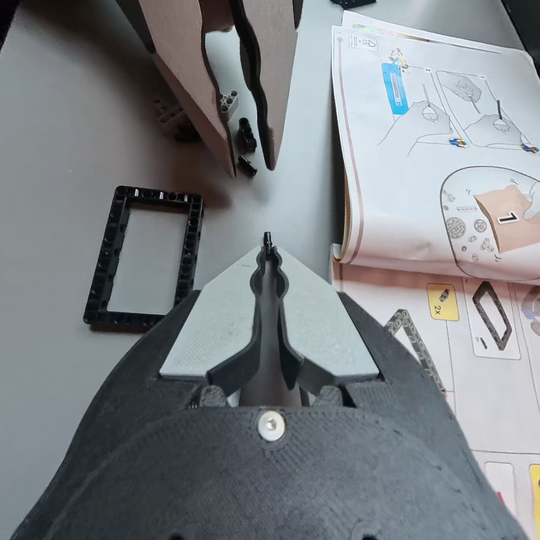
Which lies at a shorter distance from the camera: the small black pin @ (267, 239) or the grey L-shaped beam @ (229, 102)?
the small black pin
Judging from the image, how far is the grey L-shaped beam @ (229, 102) from the small black pin @ (267, 239) in cm?
about 11.6 cm
Is the separation between point (242, 332) and the camera under 10 cm? Return a boolean.
true
Is point (140, 276) nearer to the point the photo was taken from than point (116, 371)? Return a boolean.
false
What distance separates point (341, 168) from point (242, 332) in cm?
about 15.4 cm
For this image, determine the depth of point (341, 168). In cm, please.
about 17.6 cm
